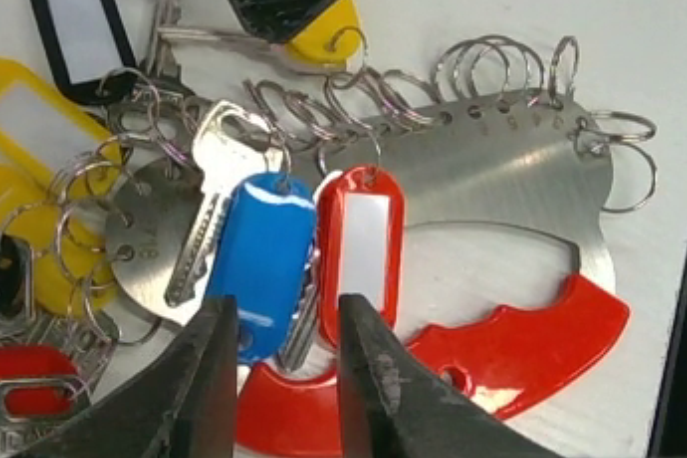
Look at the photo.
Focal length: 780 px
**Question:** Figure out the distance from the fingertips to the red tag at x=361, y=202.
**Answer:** Distance is 0.061 m.

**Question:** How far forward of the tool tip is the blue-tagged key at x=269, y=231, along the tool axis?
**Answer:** That'd be 0.039 m.

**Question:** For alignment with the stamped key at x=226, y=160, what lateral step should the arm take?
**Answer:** For the stamped key at x=226, y=160: 0.016 m to the left.

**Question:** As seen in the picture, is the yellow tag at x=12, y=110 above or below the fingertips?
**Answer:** In the picture, the yellow tag at x=12, y=110 is above the fingertips.

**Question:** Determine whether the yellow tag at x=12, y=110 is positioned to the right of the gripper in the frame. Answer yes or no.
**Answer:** No.

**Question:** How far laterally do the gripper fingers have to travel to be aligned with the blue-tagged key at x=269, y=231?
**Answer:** Just about 0.004 m to the left.

